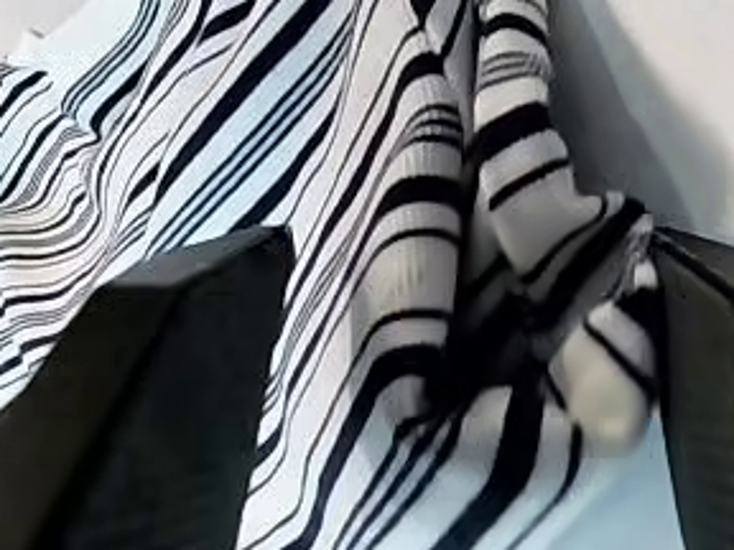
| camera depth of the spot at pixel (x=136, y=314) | 0.075m |
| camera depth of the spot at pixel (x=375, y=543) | 0.102m |
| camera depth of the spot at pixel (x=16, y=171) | 0.314m |
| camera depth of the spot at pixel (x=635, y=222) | 0.086m |
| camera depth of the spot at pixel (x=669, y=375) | 0.081m |
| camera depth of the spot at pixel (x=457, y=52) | 0.104m |
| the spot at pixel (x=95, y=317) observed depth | 0.075m |
